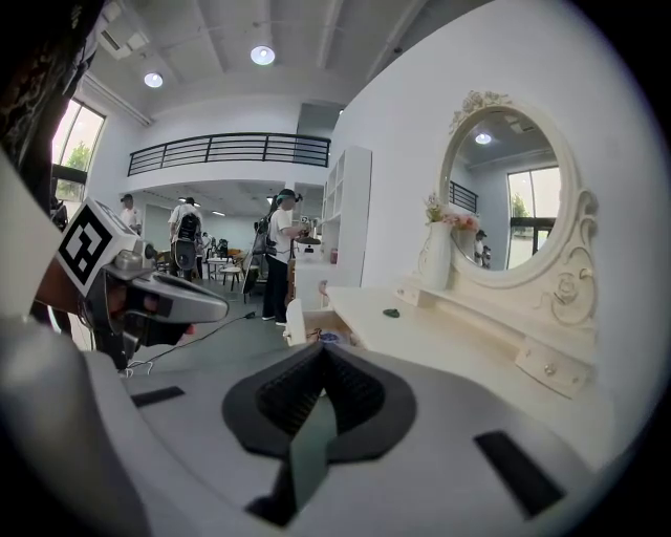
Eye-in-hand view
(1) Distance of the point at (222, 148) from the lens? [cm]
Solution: 280.0
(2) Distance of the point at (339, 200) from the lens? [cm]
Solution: 143.4
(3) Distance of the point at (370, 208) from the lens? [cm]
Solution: 131.1
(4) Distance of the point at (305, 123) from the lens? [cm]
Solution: 320.6
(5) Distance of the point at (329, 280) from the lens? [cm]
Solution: 138.5
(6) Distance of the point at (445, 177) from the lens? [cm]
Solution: 53.3
